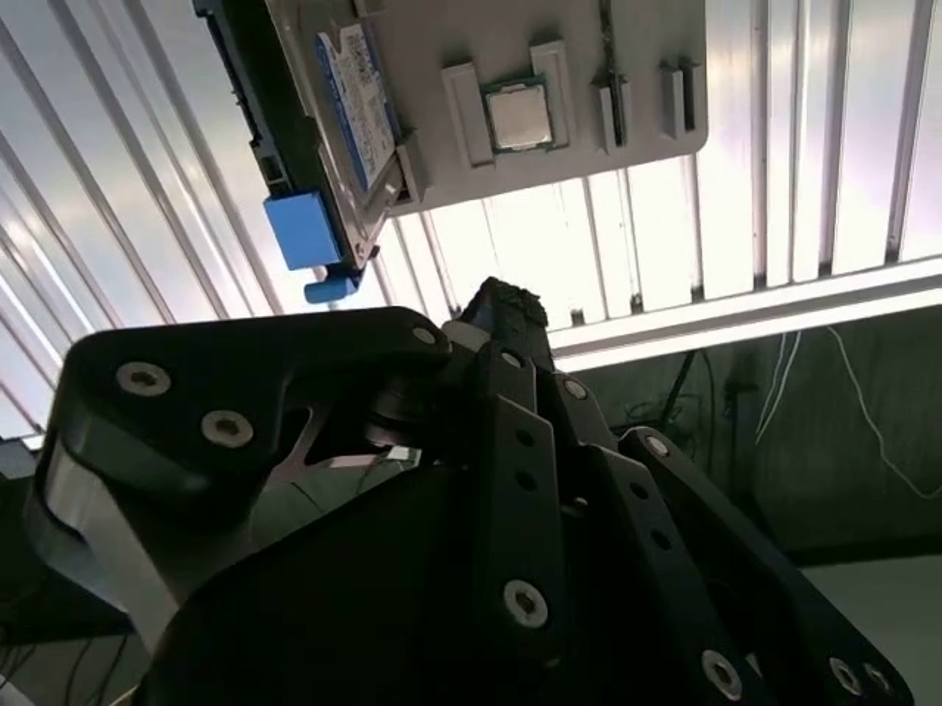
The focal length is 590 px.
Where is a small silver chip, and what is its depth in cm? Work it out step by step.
Location: (518, 109)
Edges: (513, 83), (524, 149)
Apparent size = √((524 − 513)² + (149 − 83)²) = 67 px
Physical size ≈ 3.4 cm
Distance from the camera = focal length × physical size ÷ apparent size = 590 × 3.4 ÷ 67 = 29.9 cm
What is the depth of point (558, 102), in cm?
31.2
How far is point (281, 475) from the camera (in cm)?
9.2
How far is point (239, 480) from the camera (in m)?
0.069
